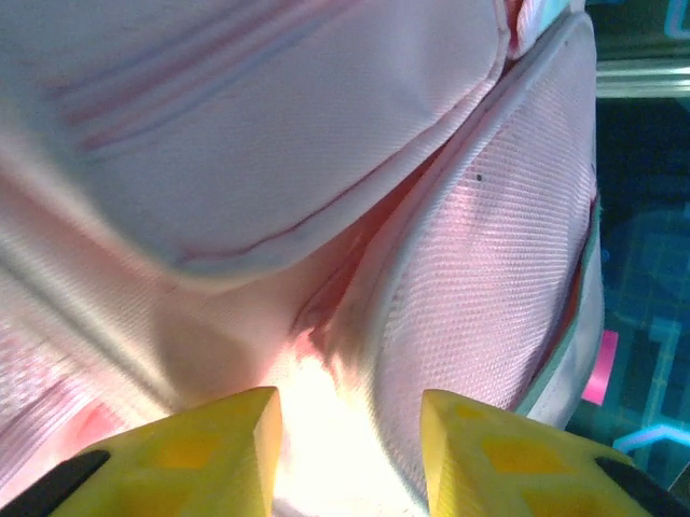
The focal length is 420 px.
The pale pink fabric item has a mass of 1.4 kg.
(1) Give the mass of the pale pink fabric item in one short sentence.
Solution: The pale pink fabric item has a mass of 1.4 kg.
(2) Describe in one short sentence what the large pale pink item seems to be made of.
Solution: It seems to be made of woven fabric.
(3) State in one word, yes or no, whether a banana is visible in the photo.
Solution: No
(4) Can you estimate how far the spot at (x=123, y=103) is from the student bag at pixel (x=323, y=161)? Reply in plain English.
Solution: Looks like 4.8 centimeters.
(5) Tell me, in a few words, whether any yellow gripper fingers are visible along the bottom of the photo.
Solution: Yes, two of them.
